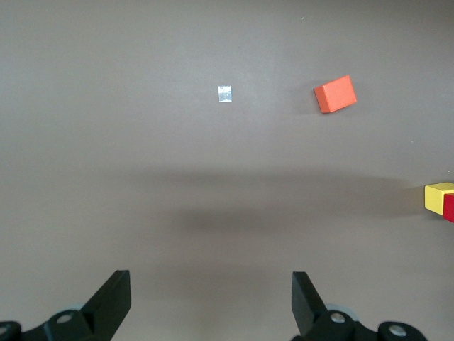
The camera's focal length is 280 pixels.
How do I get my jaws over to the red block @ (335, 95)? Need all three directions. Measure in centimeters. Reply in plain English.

19.4 cm to the right, 16.9 cm up and 32.7 cm forward to reach the red block @ (335, 95).

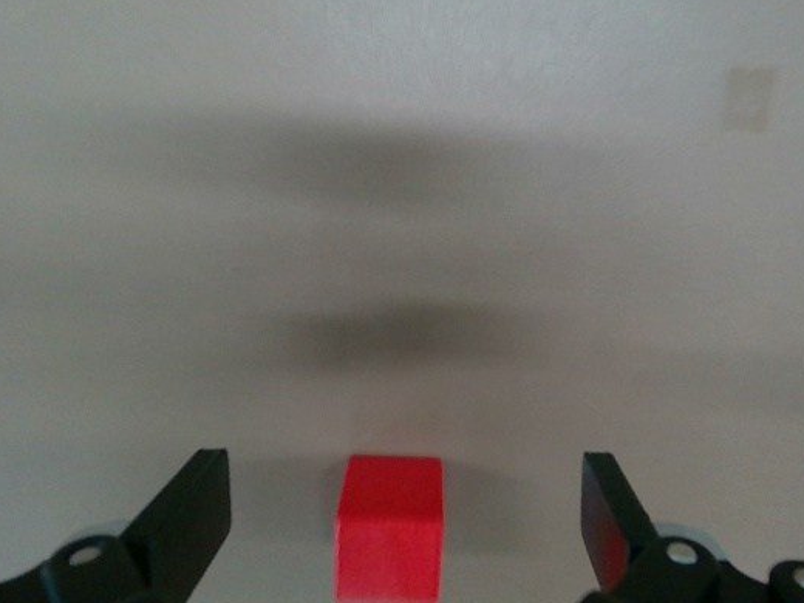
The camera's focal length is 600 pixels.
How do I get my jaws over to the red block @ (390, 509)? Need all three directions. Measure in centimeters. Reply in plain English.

1.5 cm to the left, 7.0 cm down and 10.1 cm forward to reach the red block @ (390, 509).

